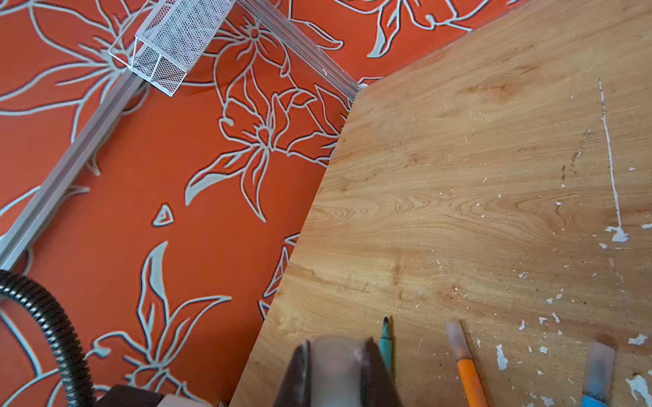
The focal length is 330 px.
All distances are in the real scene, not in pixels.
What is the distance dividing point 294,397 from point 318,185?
0.758m

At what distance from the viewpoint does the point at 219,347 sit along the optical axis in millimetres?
689

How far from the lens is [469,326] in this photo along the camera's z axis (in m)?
0.343

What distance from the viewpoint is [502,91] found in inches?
17.45

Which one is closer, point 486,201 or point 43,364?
point 486,201

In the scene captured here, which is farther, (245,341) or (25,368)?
(245,341)

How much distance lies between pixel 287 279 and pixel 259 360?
14.3 cm

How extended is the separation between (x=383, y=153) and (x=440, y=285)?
11.39 inches

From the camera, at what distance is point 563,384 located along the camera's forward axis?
0.865 feet

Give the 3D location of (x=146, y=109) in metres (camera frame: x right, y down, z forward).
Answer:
(-0.340, -0.170, 0.633)

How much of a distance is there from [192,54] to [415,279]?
1.624 feet

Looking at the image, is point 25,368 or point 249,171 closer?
point 25,368

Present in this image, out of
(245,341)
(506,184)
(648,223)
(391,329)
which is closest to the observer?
(648,223)

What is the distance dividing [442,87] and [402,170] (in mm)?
159

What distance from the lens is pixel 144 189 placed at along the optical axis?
2.065 ft

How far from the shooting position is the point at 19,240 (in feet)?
1.715

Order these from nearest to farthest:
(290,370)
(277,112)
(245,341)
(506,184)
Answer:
(290,370), (506,184), (245,341), (277,112)

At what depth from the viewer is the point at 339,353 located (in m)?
0.094

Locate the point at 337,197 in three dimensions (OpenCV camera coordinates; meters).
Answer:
(0.025, -0.014, 0.681)

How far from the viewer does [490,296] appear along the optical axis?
1.110ft

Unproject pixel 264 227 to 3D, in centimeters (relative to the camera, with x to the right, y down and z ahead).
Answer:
(-13.4, 4.5, 75.0)

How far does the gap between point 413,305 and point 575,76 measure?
0.314 meters

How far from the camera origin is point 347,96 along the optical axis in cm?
87.8
